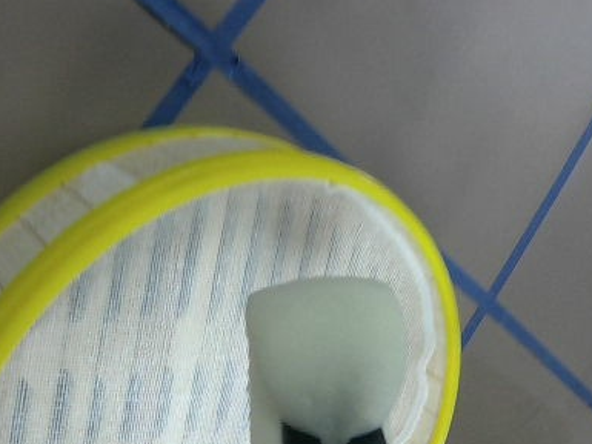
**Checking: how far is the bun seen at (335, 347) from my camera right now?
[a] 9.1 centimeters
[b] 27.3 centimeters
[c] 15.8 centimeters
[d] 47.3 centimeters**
c

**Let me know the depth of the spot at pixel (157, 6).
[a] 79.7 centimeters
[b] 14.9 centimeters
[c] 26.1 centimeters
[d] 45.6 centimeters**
c

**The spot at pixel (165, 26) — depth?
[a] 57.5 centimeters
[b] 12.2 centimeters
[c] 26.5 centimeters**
c

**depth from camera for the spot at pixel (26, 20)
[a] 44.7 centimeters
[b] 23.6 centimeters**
b

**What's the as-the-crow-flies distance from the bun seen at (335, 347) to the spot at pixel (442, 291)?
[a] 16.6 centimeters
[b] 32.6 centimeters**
a

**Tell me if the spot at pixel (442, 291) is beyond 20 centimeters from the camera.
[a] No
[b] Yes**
b

